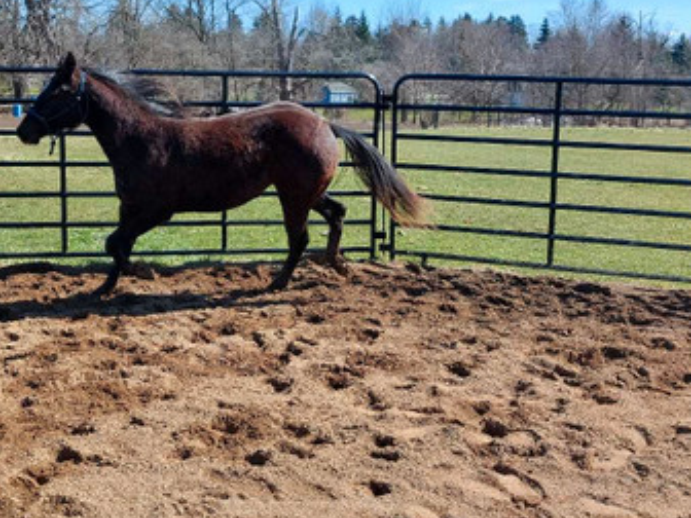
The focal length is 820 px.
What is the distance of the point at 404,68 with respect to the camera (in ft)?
189

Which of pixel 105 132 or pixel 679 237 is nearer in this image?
pixel 105 132

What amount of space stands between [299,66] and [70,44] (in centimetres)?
1862

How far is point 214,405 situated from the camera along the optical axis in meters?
4.28

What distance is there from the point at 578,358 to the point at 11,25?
132ft

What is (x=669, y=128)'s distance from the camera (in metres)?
52.3

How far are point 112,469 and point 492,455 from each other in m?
1.72

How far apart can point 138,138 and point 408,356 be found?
254 centimetres

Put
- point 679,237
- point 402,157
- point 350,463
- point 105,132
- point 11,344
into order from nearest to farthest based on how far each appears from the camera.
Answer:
point 350,463
point 11,344
point 105,132
point 679,237
point 402,157

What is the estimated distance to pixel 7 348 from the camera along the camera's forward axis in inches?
194

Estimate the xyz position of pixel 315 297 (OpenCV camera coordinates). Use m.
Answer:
(-0.24, 0.29, 6.52)

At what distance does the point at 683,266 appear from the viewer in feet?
30.8

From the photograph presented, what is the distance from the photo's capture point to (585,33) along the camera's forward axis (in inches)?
2493

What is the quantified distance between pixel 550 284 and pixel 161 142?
3.45 m

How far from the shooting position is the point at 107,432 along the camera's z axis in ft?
12.7

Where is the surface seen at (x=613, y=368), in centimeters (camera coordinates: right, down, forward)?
(156, 64, 522)

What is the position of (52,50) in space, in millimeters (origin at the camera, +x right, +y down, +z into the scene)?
(-14408, -10286, 38610)

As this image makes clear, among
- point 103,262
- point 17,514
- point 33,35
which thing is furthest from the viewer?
point 33,35

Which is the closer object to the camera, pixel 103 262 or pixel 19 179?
pixel 103 262

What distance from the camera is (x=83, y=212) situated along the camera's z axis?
11.1m

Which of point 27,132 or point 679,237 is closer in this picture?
point 27,132

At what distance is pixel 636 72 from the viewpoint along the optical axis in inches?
2509

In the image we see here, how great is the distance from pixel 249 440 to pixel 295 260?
2.91 metres
